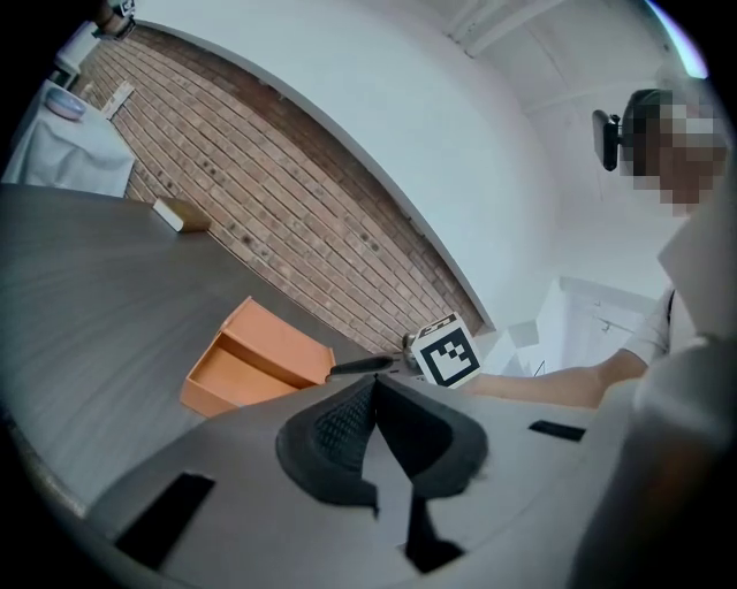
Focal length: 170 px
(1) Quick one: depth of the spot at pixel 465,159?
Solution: 69.8 centimetres
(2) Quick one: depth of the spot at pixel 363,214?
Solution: 74.8 centimetres
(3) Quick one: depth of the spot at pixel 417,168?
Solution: 63.8 centimetres
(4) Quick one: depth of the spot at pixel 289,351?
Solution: 31.0 centimetres
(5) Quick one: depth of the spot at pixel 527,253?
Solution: 104.3 centimetres
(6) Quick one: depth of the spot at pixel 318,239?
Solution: 71.3 centimetres
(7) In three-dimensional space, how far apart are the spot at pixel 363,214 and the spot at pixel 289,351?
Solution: 65.4 centimetres
